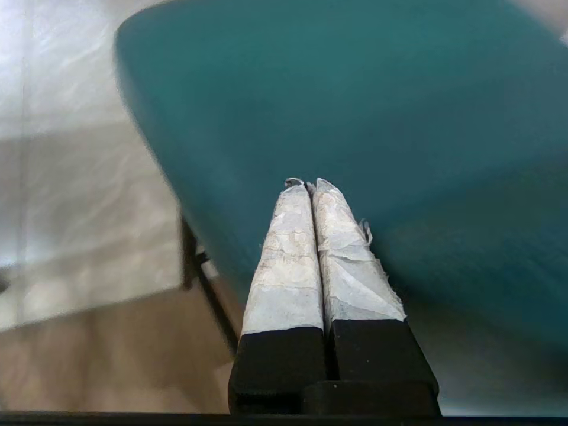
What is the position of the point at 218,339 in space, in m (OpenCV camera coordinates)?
(-0.133, 0.254, 0.765)

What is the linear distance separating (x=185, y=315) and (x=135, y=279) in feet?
0.439

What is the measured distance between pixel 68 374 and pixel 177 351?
0.656 feet

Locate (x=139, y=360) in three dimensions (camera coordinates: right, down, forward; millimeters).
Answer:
(-278, 283, 726)

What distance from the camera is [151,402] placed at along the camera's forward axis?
0.691 m

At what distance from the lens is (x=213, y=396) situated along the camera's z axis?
0.708 m

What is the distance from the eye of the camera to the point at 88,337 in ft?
2.401

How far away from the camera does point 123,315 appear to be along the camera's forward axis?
2.500ft

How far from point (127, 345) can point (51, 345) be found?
0.141 metres

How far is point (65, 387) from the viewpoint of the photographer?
0.684m

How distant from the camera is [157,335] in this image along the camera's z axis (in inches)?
29.63

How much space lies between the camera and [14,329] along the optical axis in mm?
722

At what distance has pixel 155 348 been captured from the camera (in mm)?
741

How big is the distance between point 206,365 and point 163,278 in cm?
19.8

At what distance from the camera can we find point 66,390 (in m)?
0.682

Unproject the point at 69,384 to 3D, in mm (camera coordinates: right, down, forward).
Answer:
(-394, 315, 688)
